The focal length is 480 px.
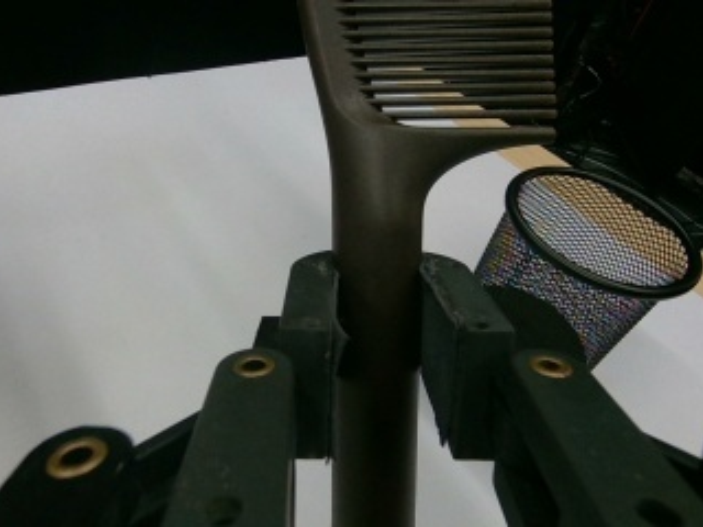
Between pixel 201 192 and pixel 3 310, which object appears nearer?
pixel 3 310

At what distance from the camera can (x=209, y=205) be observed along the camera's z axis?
33.3cm

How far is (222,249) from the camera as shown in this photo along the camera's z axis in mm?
306

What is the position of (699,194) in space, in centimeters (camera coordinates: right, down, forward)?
(124.2, -24.7, 173.5)

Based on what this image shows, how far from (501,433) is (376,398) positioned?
0.077 ft

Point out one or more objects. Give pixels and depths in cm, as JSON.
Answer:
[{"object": "slotted blade", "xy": [453, 66], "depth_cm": 7.9}, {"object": "narrow handle", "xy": [374, 273], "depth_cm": 8.2}]

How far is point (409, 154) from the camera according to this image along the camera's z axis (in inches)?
3.10

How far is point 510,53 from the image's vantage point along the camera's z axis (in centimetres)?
8.0

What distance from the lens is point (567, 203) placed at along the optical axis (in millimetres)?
260

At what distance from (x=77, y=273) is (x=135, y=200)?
0.072 m

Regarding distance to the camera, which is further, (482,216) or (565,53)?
(565,53)

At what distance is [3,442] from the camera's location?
201 mm

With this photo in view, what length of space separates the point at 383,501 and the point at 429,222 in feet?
0.955

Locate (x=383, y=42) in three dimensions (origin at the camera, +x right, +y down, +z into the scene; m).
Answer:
(0.005, -0.037, 0.079)

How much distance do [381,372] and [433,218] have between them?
0.291m

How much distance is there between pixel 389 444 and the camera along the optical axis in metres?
0.086

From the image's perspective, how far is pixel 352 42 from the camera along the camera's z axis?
8.0cm
